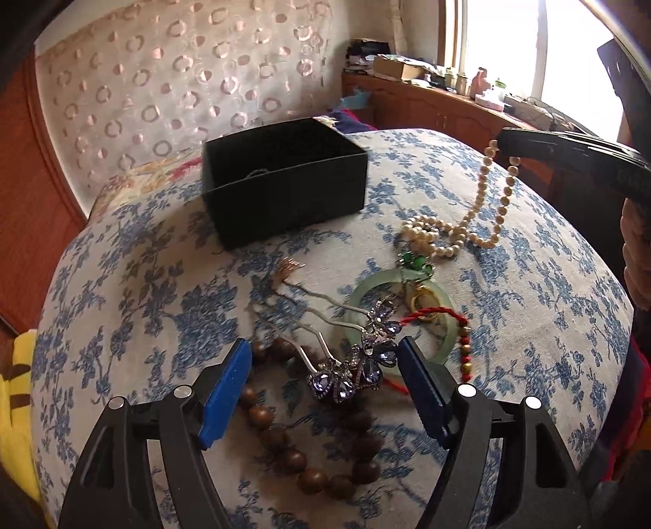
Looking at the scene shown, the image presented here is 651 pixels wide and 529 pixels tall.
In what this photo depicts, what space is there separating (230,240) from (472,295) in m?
0.19

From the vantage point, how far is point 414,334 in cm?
14.3

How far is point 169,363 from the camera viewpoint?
132 millimetres

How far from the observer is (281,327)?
0.15 meters

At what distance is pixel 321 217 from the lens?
205mm

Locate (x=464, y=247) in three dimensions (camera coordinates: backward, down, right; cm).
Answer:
(-18.8, -2.5, 11.8)

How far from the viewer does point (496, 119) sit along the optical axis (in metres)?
0.83

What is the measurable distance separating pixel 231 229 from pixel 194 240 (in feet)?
0.18

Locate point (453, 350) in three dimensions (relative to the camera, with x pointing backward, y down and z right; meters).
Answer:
(-0.133, 0.045, 0.078)

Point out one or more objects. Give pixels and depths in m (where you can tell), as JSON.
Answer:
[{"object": "green charm", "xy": [415, 261], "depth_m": 0.168}, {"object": "jade bangle", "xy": [441, 325]}, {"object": "pearl necklace", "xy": [467, 227]}, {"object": "jewelled hairpins", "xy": [354, 362], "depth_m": 0.112}, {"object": "wooden beads", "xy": [281, 431], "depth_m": 0.106}, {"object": "bedspread", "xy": [529, 317], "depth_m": 0.142}]

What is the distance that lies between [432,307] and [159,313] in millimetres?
192

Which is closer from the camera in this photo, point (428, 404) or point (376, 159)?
point (428, 404)

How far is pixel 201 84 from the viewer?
1265 mm

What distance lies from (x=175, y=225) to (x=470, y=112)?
4.720 ft

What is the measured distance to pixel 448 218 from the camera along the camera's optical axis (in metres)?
0.21

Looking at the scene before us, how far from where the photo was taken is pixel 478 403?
62 millimetres

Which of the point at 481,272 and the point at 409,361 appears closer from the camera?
the point at 409,361
